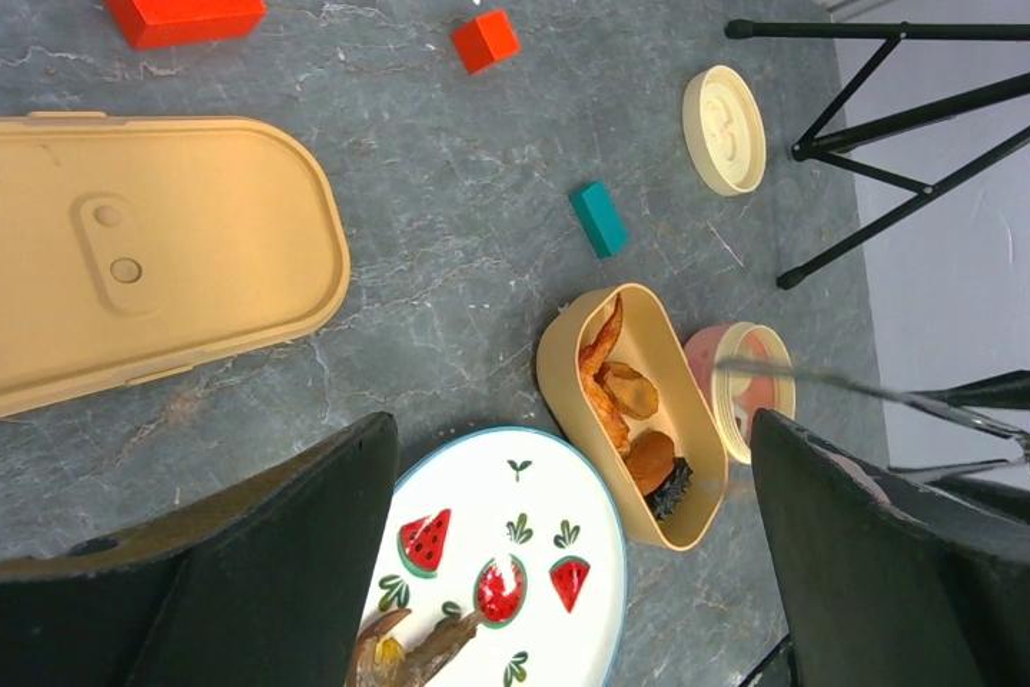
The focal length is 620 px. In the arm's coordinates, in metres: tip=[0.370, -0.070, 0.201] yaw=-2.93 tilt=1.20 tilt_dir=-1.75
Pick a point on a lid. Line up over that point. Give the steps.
Lid: pixel (135, 272)
Spot straight below the gripper: (288, 434)
Gap right in the image ≈ -0.067 m
Gap up in the image ≈ 0.063 m
Image right, in the arm's axes = (cos(yaw), sin(yaw)) = (cos(-2.93), sin(-2.93)) = (-0.978, -0.210)
Image up, in the arm's axes = (-sin(yaw), cos(yaw)) = (0.210, -0.978)
Move = gap right × image right + gap up × image up = -0.067 × (-0.978, -0.210) + 0.063 × (0.210, -0.978) = (0.079, -0.048) m
New position = tip + move = (0.370, -0.070) + (0.079, -0.048) = (0.449, -0.118) m
Distance to move = √(0.079² + (-0.048)²) = 0.092 m
Already lined up (within 0.02 m)? 0.092 ≥ 0.02, so no
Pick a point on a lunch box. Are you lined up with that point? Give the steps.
Lunch box: pixel (552, 375)
Spot straight below the gripper: (288, 434)
Gap right in the image ≈ 0.147 m
Gap up in the image ≈ 0.036 m
Image right, in the arm's axes = (cos(yaw), sin(yaw)) = (cos(-2.93), sin(-2.93)) = (-0.978, -0.210)
Image up, in the arm's axes = (-sin(yaw), cos(yaw)) = (0.210, -0.978)
Move = gap right × image right + gap up × image up = 0.147 × (-0.978, -0.210) + 0.036 × (0.210, -0.978) = (-0.136, -0.066) m
New position = tip + move = (0.370, -0.070) + (-0.136, -0.066) = (0.234, -0.136) m
Distance to move = √((-0.136)² + (-0.066)²) = 0.151 m
Lined up (within 0.02 m)? 0.151 ≥ 0.02, so no
